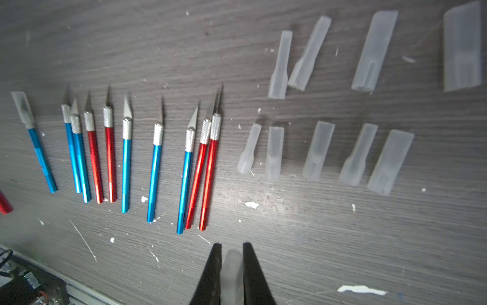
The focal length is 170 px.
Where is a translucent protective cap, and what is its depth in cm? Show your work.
Location: (323, 129)
Opposite edges: (309, 179), (326, 122)
Size in pixels = sqrt((326 - 309)^2 + (179 - 122)^2) = 59 px
Physical size ≈ 4.4 cm
Distance = focal length * physical size / size in pixels = 170 * 4.4 / 59 = 12.7 cm
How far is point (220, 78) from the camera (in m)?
0.147
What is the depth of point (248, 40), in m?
0.132
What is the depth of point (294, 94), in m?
0.129
